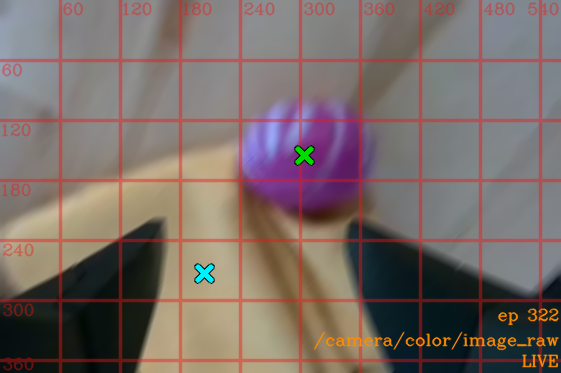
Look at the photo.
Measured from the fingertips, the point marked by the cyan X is 0.09 m away.
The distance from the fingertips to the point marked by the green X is 0.05 m.
